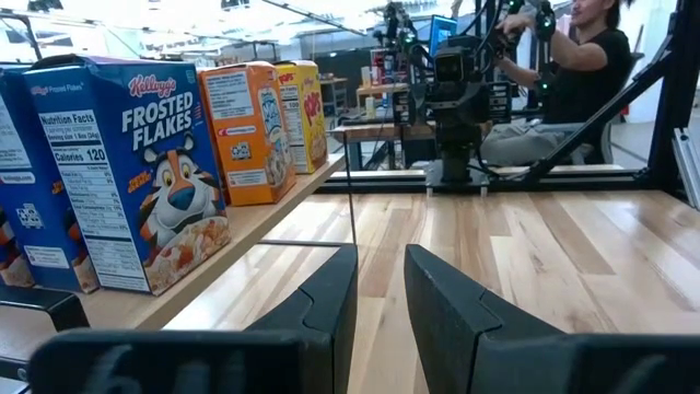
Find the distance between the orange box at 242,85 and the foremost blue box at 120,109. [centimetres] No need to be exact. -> 13 centimetres.
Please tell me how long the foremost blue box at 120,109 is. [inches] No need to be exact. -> 5 inches.
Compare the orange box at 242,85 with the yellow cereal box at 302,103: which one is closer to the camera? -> The orange box.
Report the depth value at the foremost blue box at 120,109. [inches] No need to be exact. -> 7 inches.
